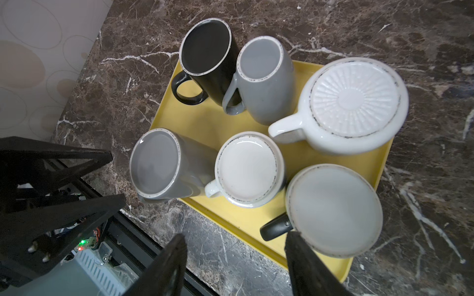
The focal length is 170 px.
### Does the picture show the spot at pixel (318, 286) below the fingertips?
Yes

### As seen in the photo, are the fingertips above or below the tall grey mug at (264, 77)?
Below

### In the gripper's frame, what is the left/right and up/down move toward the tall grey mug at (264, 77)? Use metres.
Right 0.031 meters / up 0.070 meters

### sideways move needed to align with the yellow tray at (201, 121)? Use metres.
Left 0.063 meters

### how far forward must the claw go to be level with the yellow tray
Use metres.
0.239 meters

